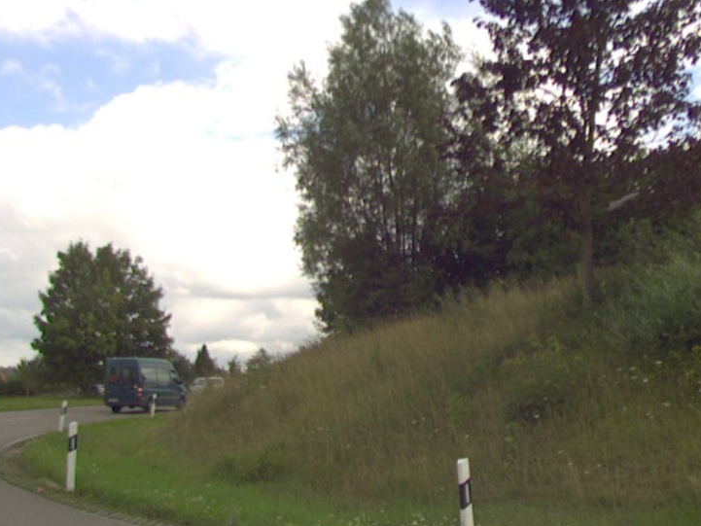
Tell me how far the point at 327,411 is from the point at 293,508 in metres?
4.28

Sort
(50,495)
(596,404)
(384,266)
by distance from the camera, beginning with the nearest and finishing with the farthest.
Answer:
(596,404) < (50,495) < (384,266)

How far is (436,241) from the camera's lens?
86.0 ft

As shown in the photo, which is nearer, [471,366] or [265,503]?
[265,503]

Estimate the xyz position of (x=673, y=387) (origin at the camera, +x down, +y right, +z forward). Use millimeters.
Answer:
(1772, 4755, 14102)

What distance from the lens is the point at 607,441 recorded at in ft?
44.1

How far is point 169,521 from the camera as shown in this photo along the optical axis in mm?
12133

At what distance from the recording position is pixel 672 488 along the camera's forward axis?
11.9m

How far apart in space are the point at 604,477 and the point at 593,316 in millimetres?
5519

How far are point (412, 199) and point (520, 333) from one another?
9.03m

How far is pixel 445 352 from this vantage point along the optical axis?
63.7 ft

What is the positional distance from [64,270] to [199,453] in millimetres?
51541

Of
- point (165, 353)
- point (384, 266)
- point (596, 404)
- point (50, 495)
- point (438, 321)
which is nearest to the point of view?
point (596, 404)

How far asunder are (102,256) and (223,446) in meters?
52.2

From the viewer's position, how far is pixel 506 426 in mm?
14727

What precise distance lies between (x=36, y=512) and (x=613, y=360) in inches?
354

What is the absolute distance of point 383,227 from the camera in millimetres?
28828

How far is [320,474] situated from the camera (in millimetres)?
15774

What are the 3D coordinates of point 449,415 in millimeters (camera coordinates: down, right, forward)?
(2431, 1630, 15761)

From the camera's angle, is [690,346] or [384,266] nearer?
[690,346]

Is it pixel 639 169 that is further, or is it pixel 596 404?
pixel 639 169

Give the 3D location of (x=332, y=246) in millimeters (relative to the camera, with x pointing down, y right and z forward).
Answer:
(-455, -530, 29021)

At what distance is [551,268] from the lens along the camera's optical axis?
2653 cm
